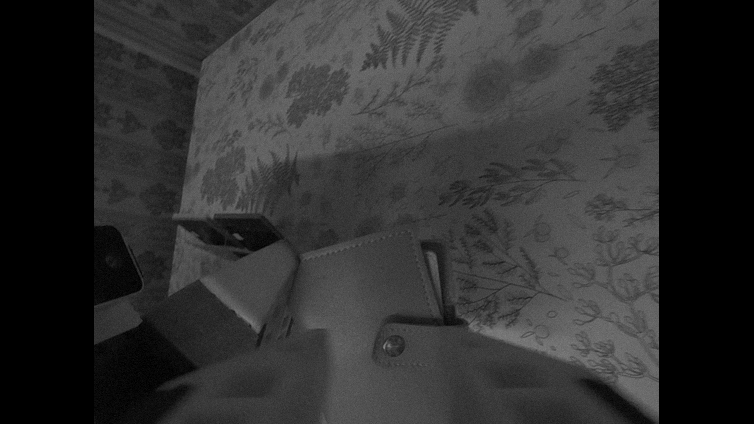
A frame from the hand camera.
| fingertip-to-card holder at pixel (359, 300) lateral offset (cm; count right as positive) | -1 |
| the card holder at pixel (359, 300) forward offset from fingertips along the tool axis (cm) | 6 |
